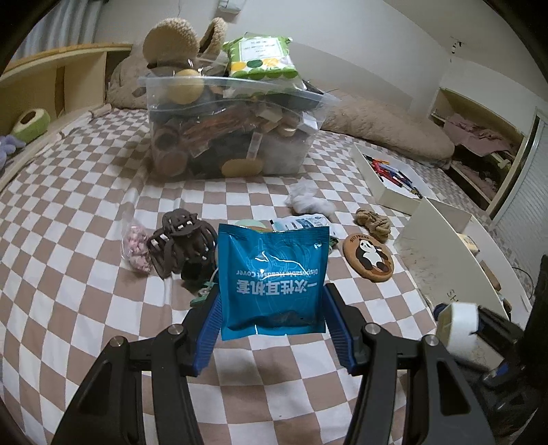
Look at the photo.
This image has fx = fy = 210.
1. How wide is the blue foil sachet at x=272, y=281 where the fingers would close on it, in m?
0.057 metres
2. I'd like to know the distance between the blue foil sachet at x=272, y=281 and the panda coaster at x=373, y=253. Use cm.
26.2 centimetres
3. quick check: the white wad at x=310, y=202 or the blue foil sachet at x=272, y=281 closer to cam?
the blue foil sachet
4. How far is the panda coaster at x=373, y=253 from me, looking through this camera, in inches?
12.2 inches
